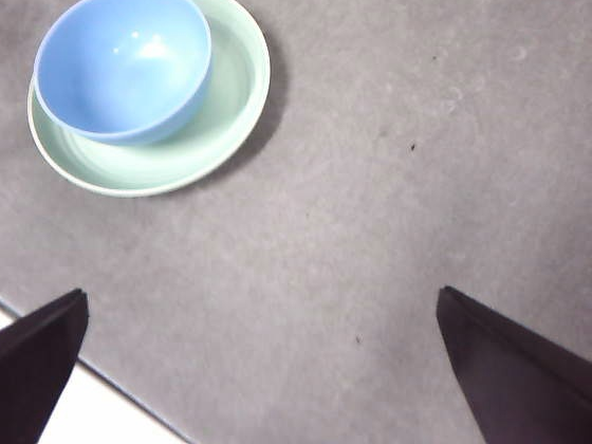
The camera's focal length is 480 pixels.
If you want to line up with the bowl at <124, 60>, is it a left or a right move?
left
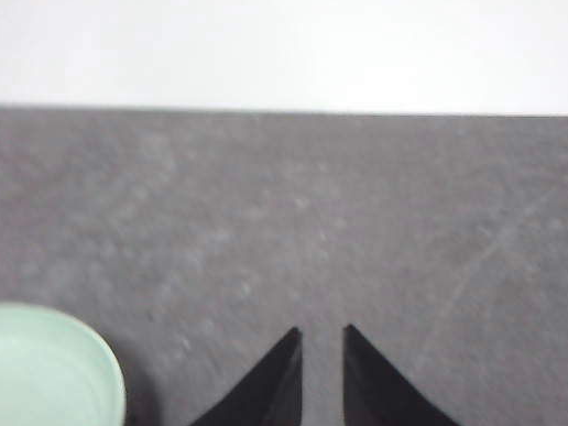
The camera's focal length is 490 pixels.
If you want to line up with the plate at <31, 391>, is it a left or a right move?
left
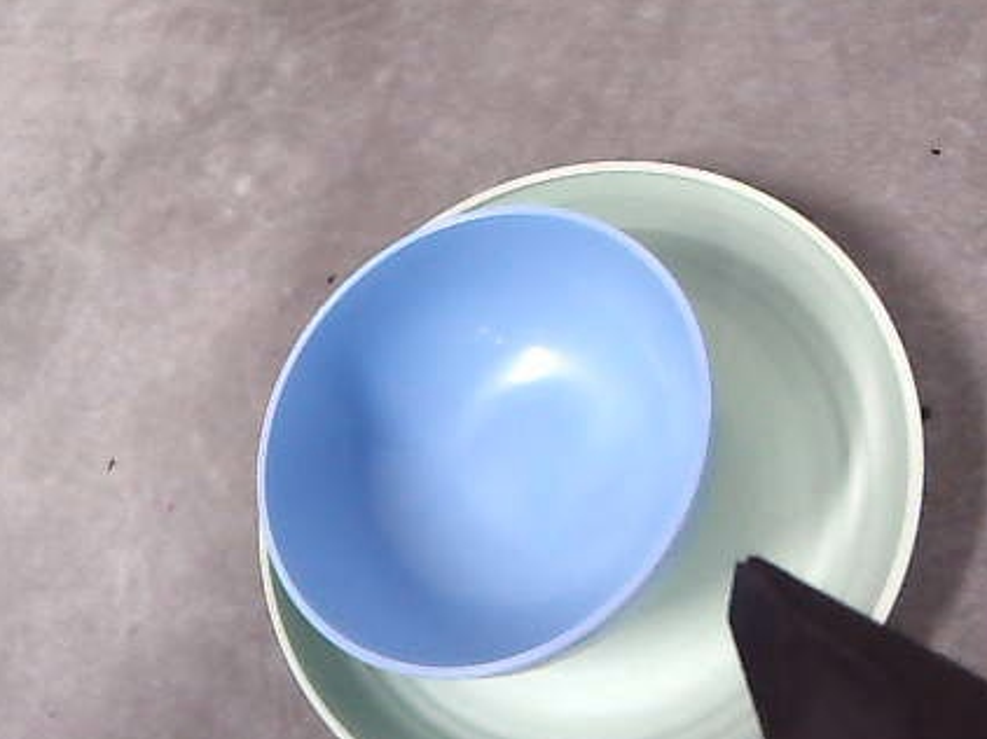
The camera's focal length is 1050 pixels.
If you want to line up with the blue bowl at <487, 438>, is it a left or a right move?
right
